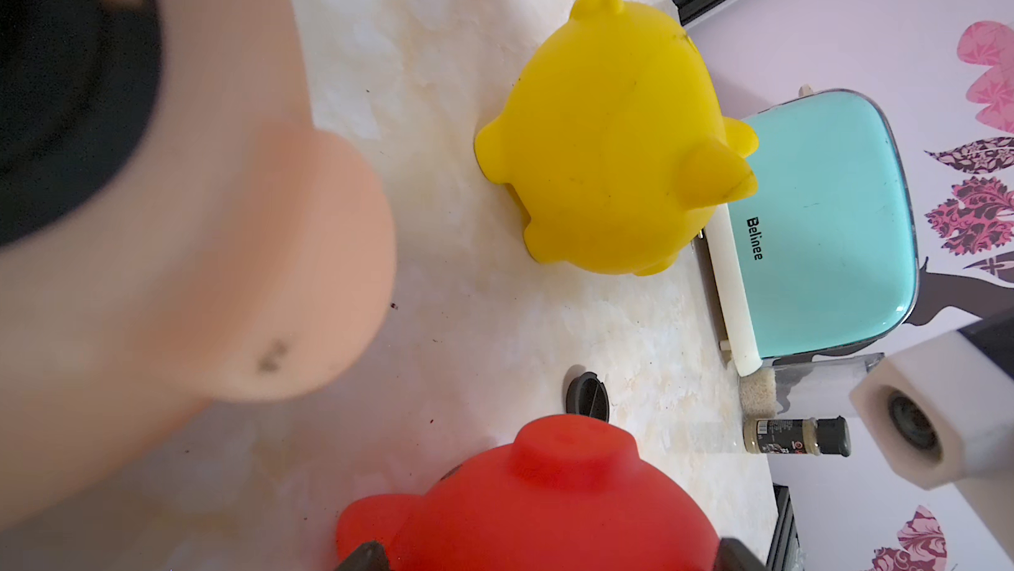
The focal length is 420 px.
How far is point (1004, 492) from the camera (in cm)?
10.4
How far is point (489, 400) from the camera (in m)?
0.190
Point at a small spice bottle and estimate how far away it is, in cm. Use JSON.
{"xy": [770, 435], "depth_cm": 50.3}
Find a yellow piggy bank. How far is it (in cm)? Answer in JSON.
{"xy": [612, 142], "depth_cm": 17.2}
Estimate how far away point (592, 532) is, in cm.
9.1
